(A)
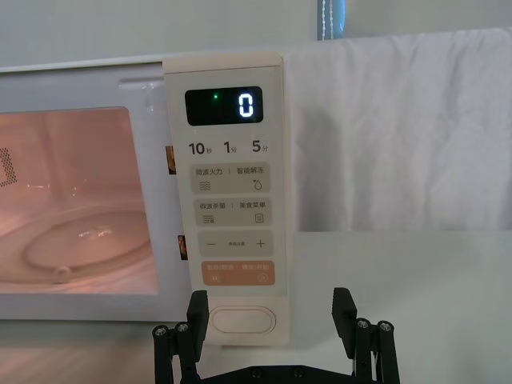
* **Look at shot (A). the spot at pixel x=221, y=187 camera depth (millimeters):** 232
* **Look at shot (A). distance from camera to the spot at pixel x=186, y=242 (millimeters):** 249
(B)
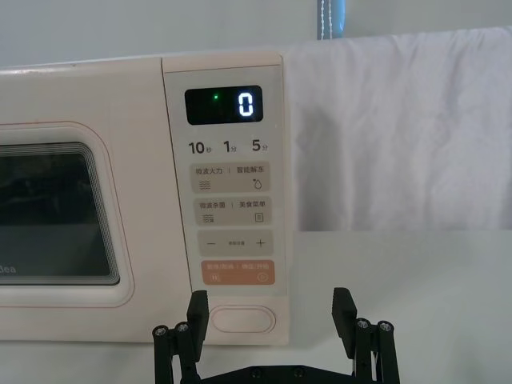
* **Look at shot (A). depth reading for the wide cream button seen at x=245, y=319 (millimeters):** 269
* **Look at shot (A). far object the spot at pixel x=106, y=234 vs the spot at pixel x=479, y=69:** spot at pixel x=479, y=69
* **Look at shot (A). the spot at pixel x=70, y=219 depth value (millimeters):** 478
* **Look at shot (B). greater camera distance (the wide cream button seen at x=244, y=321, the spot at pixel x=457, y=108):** spot at pixel x=457, y=108
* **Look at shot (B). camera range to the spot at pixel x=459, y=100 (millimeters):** 515
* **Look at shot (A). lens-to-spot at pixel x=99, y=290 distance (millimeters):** 312
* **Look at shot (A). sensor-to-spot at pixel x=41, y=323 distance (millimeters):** 333
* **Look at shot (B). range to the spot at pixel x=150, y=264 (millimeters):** 260
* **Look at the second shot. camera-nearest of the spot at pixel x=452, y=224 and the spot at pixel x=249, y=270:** spot at pixel x=249, y=270
